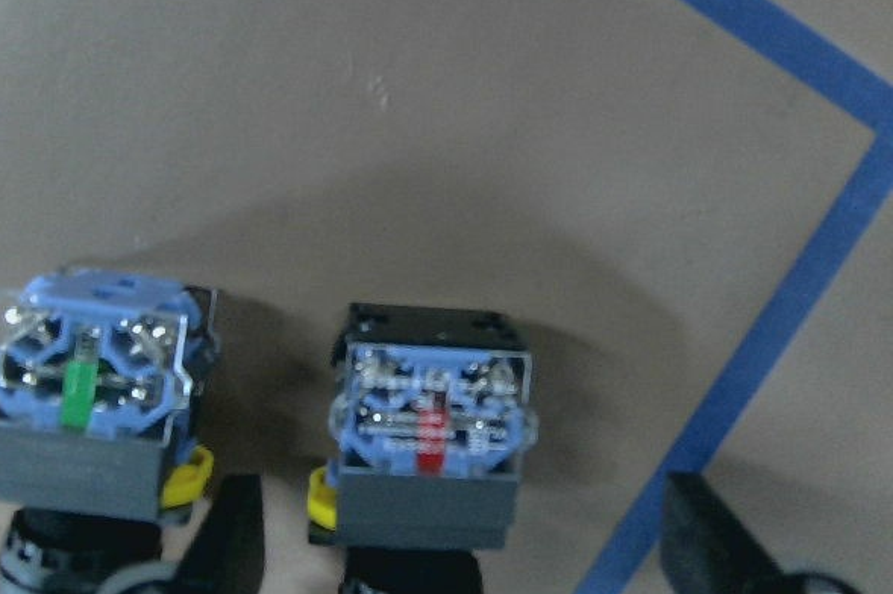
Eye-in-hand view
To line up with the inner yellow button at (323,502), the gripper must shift left.
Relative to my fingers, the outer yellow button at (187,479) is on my left.
